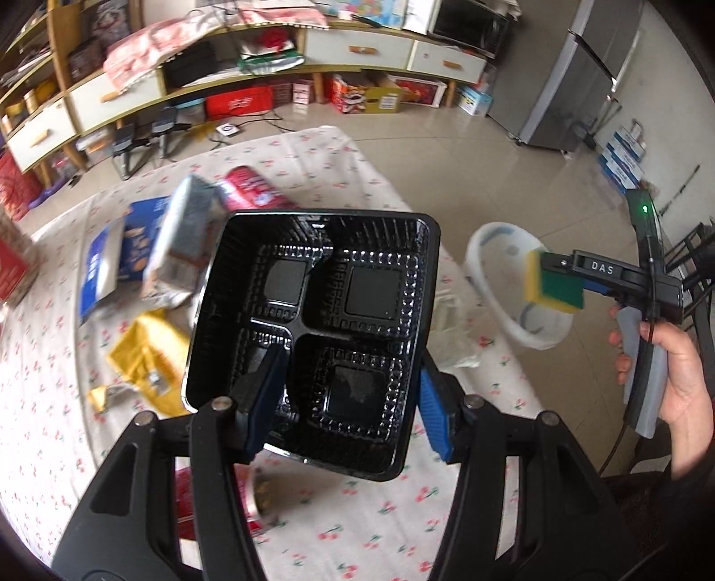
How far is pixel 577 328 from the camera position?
0.643m

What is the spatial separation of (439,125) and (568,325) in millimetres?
1153

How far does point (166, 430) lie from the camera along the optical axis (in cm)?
6.4

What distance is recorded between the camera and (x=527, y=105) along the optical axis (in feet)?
3.301

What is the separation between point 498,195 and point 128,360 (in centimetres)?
109.9

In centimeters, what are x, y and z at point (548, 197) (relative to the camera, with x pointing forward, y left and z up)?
(97.7, -93.8, 38.8)

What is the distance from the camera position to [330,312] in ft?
0.465

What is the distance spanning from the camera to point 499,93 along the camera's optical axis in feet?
3.700

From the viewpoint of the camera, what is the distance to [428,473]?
16.8 centimetres

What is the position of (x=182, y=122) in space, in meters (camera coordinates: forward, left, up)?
(0.808, 0.646, 0.626)

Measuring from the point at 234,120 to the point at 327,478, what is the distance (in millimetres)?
1160

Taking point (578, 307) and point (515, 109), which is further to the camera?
point (515, 109)

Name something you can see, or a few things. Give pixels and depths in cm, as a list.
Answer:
- black compartment tray [322, 322]: 14.0 cm

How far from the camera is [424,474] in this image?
0.167m

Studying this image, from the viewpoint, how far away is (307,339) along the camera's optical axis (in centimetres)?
13.5

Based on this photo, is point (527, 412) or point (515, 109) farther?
point (515, 109)

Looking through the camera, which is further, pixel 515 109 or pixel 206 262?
pixel 515 109

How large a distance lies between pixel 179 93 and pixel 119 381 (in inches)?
39.90
